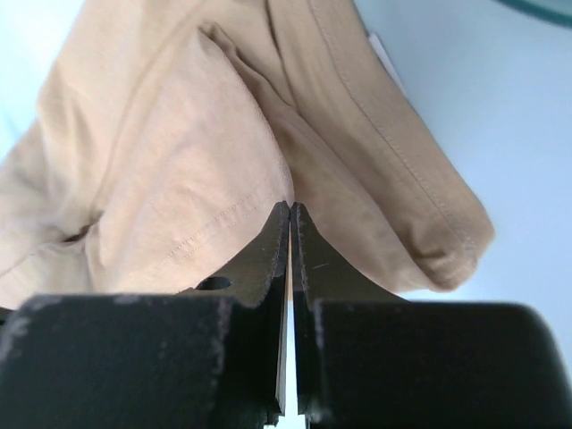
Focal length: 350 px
For this image, determine the depth of the spot at pixel (163, 178).
Answer: about 21.8 cm
Please report how much more distance separates the camera from the spot at pixel (93, 58) than from the spot at pixel (314, 248).
Answer: about 13.6 cm
how far away is the spot at pixel (72, 215) from the camera in this shot
Answer: about 29.4 cm
How far is the spot at pixel (479, 257) to the spot at pixel (93, 58)?
Answer: about 26.2 cm
How far is the spot at pixel (67, 137) from where the picture was taken?
Answer: about 26.4 cm
